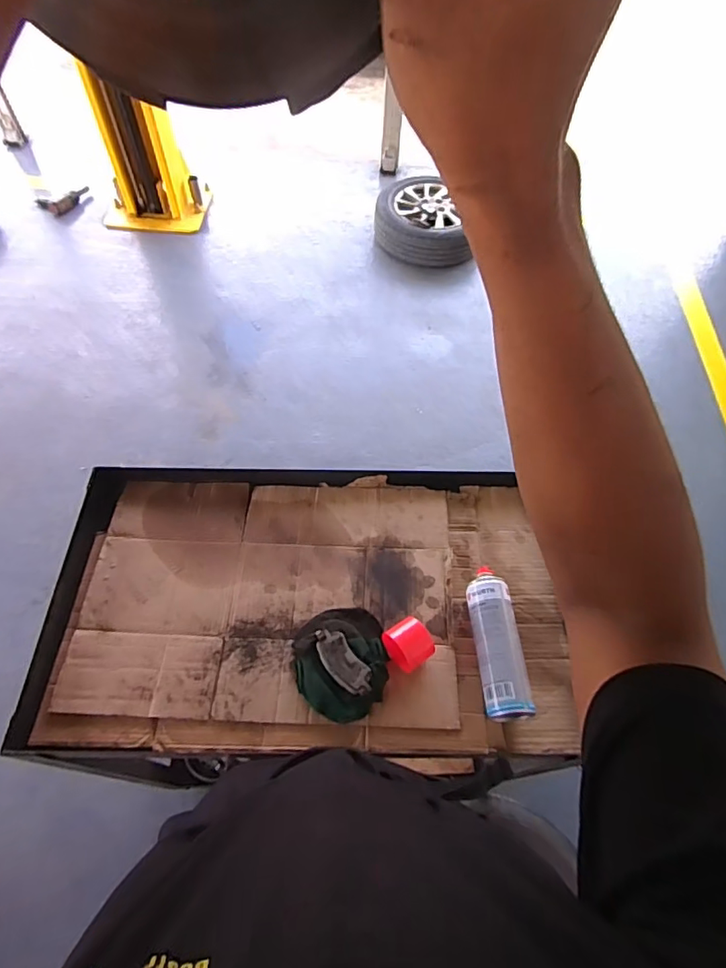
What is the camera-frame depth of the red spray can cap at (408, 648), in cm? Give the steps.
Opposite edges: (394, 625), (419, 667)
Actual size across the view: about 7.2 cm
Apparent size = sqrt((419 - 394)^2 + (667 - 625)^2) = 49 px
Focal length: about 530 px
Depth = focal length * actual size / apparent size = 530 * 7.2 / 49 = 77.9 cm
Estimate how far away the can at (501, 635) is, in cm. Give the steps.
Opposite edges: (479, 569), (512, 720)
Actual size across the view: about 23.0 cm
Apparent size = sqrt((512 - 479)^2 + (720 - 569)^2) = 155 px
Depth = focal length * actual size / apparent size = 530 * 23.0 / 155 = 78.6 cm
